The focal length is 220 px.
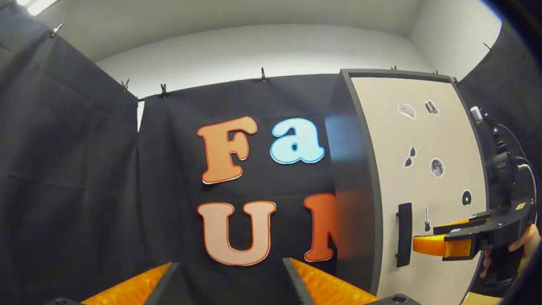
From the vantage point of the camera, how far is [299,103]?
3.275 feet

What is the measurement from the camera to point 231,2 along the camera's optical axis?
1.711 metres

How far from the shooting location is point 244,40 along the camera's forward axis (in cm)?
197.9

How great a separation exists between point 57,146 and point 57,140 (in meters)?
0.022

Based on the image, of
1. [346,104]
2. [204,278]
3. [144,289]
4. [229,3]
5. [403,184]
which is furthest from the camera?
[229,3]

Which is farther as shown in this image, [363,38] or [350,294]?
[363,38]

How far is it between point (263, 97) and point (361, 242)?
830 millimetres

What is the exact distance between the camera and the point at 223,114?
989mm

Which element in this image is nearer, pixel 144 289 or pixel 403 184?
pixel 144 289

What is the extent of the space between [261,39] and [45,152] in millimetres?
2164

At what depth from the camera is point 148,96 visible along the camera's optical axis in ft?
3.408

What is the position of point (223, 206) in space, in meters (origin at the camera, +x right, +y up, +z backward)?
(-0.187, -0.246, -0.826)

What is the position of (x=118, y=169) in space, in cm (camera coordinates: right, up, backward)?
(-61.8, -7.5, -72.6)

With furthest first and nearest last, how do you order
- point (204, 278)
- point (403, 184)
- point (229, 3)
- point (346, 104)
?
point (229, 3) > point (204, 278) > point (346, 104) > point (403, 184)

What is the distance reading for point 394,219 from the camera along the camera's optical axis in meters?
0.374

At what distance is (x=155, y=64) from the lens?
192.0 centimetres

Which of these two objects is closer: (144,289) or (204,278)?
(144,289)

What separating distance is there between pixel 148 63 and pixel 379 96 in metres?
2.355

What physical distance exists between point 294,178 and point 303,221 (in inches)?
7.82

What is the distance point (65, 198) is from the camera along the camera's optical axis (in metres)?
0.422

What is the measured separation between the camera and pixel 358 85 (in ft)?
1.613

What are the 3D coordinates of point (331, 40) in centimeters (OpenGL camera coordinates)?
(70.9, 135.6, -199.0)

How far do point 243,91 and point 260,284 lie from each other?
101.5 centimetres
